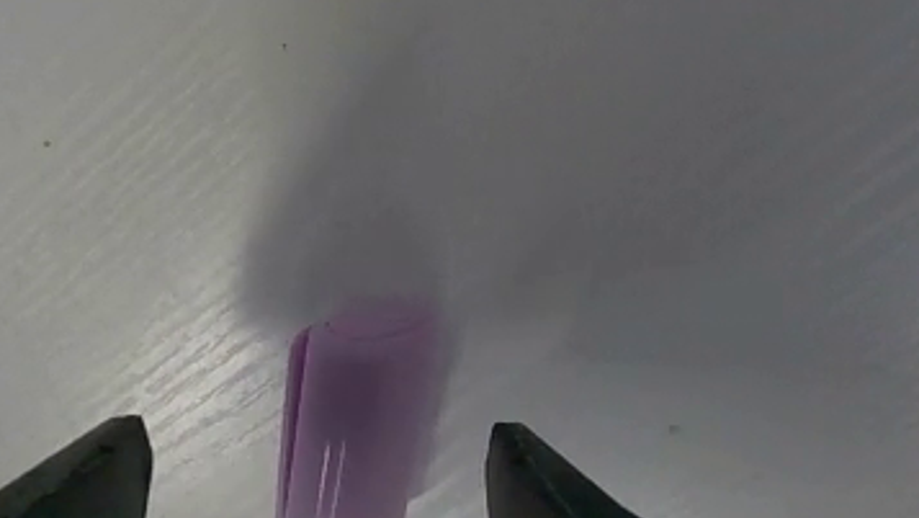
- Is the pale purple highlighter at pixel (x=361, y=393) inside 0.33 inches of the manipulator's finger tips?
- no
